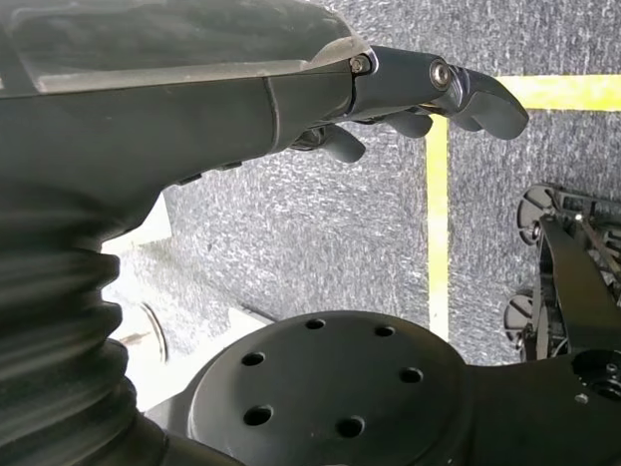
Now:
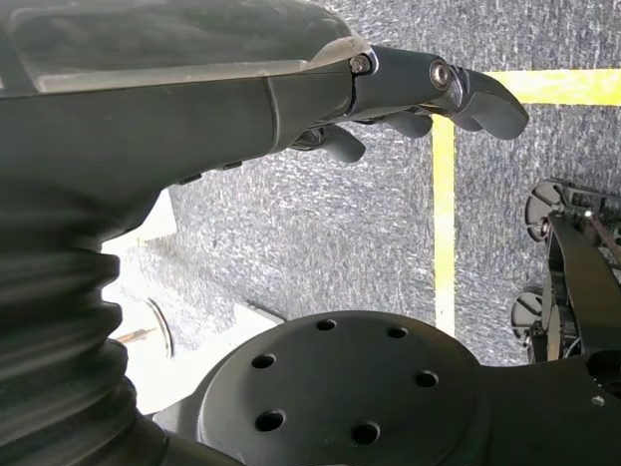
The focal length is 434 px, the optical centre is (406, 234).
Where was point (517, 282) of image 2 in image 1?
[510, 285]
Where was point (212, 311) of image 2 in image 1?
[207, 315]
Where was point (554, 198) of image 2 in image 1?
[546, 201]
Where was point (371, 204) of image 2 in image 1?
[365, 207]
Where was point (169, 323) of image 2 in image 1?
[164, 327]
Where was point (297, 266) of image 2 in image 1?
[292, 270]
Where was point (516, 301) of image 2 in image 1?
[509, 304]
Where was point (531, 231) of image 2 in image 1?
[523, 234]
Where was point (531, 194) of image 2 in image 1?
[523, 198]
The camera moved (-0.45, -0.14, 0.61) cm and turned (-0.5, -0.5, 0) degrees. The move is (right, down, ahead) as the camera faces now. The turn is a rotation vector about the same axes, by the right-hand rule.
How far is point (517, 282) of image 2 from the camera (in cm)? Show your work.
Same point in image 1: (510, 285)
Lens distortion: small
Without the rotation = (510, 285) rotated by (0.5, 0.5, 0) degrees = (514, 281)
Disparity in x = 514 − 517 = -3 px, too small to triangulate
Depth by eye ≈ 77.8 cm
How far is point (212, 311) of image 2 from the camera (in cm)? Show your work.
Same point in image 1: (207, 315)
Lens distortion: small
Without the rotation = (207, 315) rotated by (0.5, 0.5, 0) degrees = (212, 311)
Disparity in x = 212 − 212 = 0 px, too small to triangulate
Depth by eye ≈ 174.3 cm
